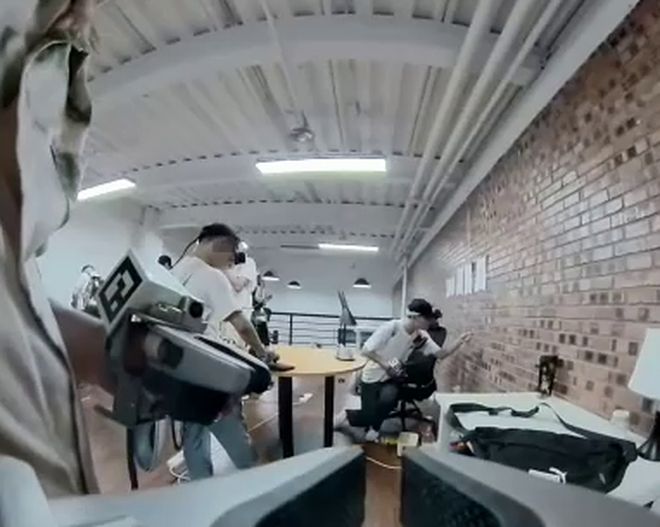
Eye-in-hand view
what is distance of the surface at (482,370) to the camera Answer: Approximately 1689 millimeters.
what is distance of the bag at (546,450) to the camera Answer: Approximately 369 millimeters.
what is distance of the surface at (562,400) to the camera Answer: Approximately 761 millimeters.
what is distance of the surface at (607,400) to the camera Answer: Approximately 533 millimeters.
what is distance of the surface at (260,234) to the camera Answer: Approximately 5568 millimeters.
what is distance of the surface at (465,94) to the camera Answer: Approximately 1796 millimeters.
